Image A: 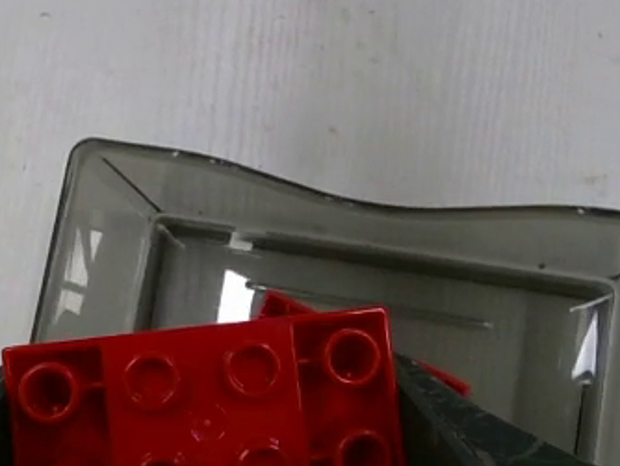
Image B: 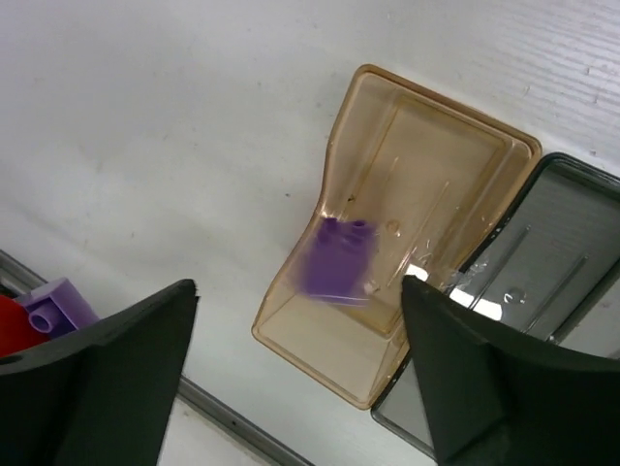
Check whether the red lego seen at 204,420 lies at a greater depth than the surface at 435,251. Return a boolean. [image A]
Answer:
False
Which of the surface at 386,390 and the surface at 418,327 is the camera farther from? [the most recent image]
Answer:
The surface at 386,390.
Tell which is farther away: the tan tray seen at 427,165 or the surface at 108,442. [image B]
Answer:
The tan tray seen at 427,165.
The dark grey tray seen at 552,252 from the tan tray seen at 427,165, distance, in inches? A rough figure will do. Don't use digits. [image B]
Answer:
Three inches.
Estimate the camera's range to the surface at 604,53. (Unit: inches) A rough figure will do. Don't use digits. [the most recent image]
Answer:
Seven inches.
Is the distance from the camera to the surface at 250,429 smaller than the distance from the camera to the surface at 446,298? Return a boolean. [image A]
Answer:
True
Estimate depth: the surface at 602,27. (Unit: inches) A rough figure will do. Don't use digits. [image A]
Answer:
Ten inches.
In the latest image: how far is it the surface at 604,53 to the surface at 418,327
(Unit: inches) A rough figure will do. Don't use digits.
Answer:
Six inches.
